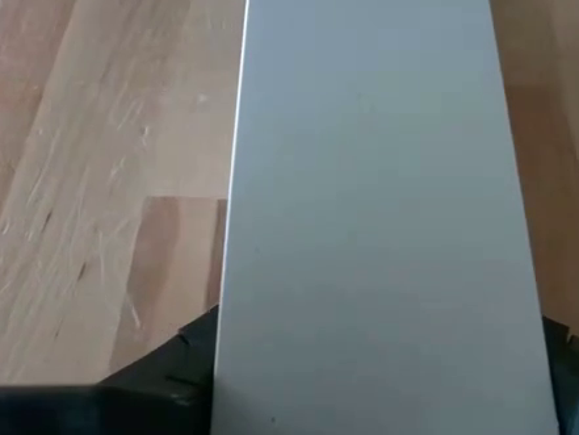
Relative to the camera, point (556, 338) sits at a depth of 6.8cm.
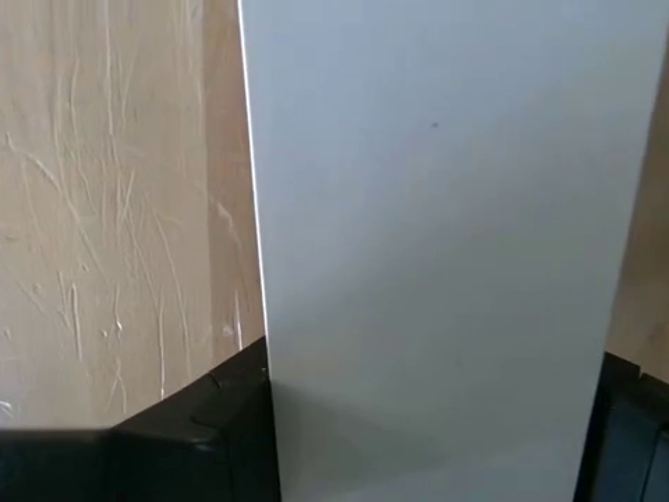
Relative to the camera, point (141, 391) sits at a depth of 15.6cm.
